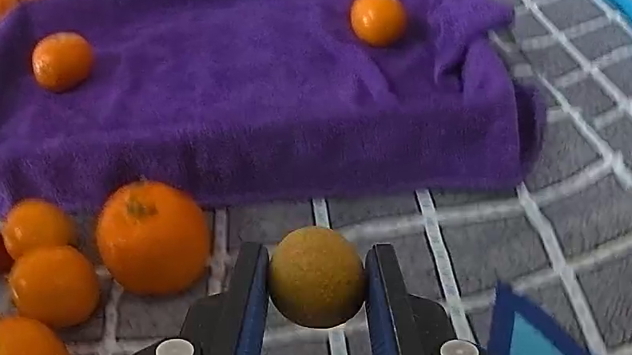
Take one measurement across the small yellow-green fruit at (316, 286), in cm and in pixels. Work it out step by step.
Real size ≈ 2.4 cm
Edge pixels: (316, 226), (316, 329)
Size in pixels = 329 − 226 = 103 px
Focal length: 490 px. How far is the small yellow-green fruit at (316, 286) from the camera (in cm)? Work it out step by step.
Distance from the camera = focal length × real size ÷ size in pixels = 490 × 2.4 ÷ 103 = 11.4 cm
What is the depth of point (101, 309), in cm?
16.9
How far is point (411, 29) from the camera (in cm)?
28.5
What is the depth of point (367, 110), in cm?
18.7
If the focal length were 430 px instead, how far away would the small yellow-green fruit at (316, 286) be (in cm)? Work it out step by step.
Distance from the camera = focal length × real size ÷ size in pixels = 430 × 2.4 ÷ 103 = 10.0 cm
